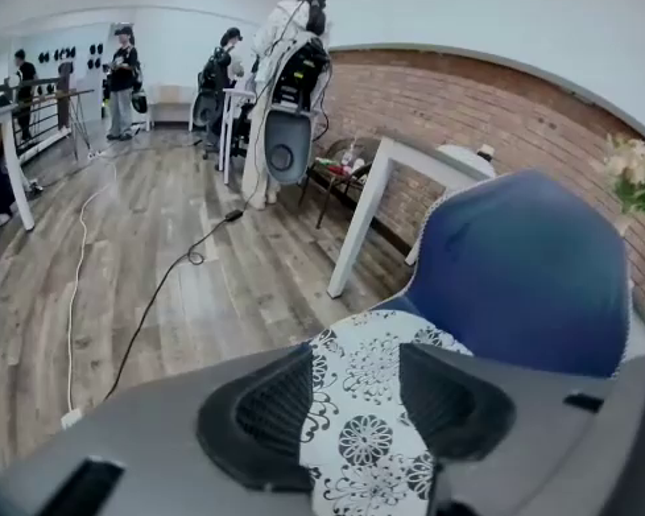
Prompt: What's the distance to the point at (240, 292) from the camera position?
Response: 86.7 cm

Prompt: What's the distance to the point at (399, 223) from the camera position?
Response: 141.8 cm

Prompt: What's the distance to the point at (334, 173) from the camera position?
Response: 121.8 cm

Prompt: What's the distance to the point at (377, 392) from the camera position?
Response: 26.0 cm

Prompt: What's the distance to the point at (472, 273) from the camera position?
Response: 31.6 cm

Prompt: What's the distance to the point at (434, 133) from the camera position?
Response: 102.8 cm

